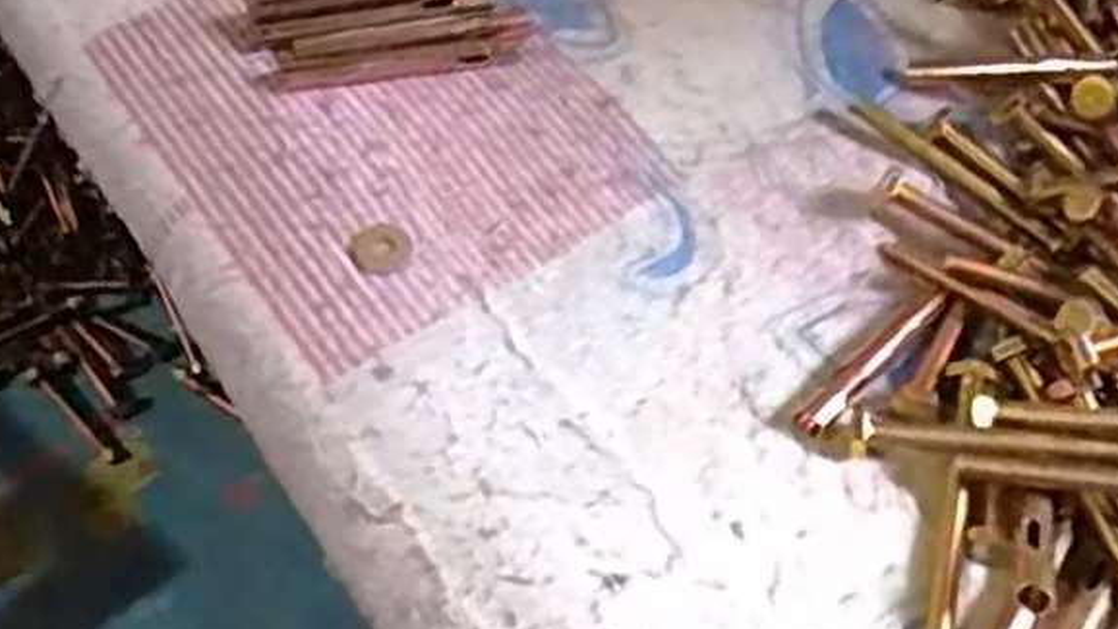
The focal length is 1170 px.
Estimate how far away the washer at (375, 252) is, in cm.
44.3
